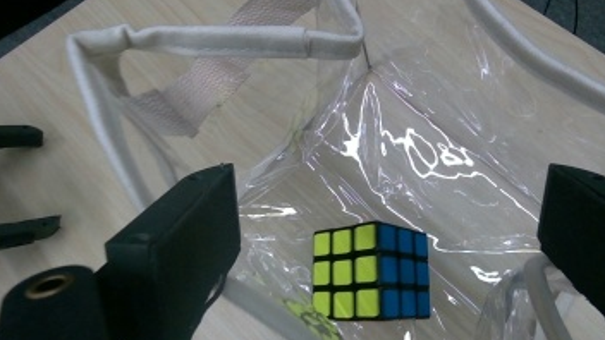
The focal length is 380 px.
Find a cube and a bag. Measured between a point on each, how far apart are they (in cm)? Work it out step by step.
Cube: at (372, 255), depth ≈ 23.6 cm
Bag: at (385, 109), depth ≈ 33.2 cm
Offset across the image ≈ 10.6 cm
Depth offset = 33.2 − 23.6 = 9.6 cm
Straight-line distance = √(offset across the image² + depth offset²) = √(10.6² + 9.6²) = 14.3 cm
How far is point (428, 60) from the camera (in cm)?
34.7
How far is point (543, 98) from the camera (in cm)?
32.9
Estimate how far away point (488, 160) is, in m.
0.31
